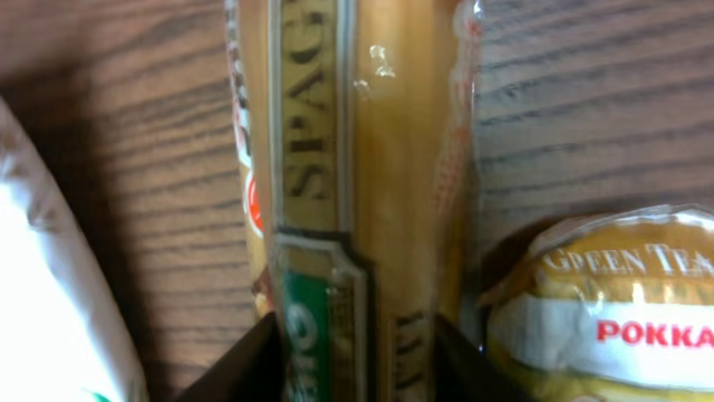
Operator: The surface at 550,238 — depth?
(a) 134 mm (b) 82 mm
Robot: b
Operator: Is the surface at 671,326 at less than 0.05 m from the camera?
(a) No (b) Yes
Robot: a
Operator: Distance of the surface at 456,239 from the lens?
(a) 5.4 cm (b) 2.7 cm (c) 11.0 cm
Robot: c
